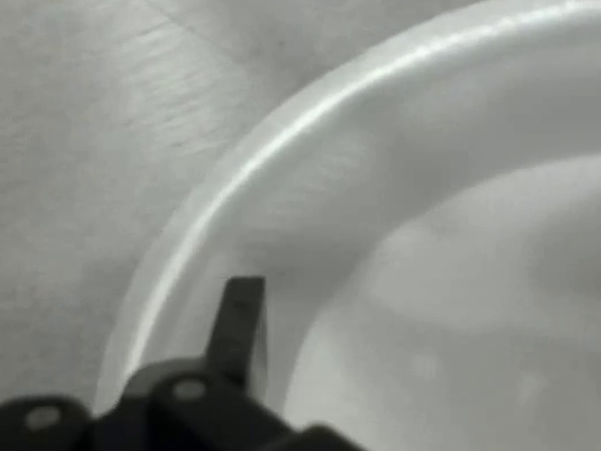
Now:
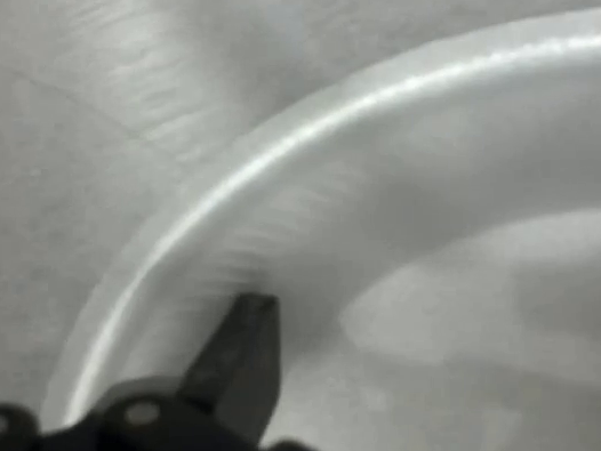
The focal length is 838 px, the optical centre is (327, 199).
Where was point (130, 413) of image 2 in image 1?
on the gripper
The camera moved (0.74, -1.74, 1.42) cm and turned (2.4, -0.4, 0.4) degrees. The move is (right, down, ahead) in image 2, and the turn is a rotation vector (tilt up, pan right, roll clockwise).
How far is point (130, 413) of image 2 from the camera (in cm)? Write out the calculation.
Same point in image 1: it moves with the camera, so can't triangulate
Estimated depth ≈ 11.5 cm
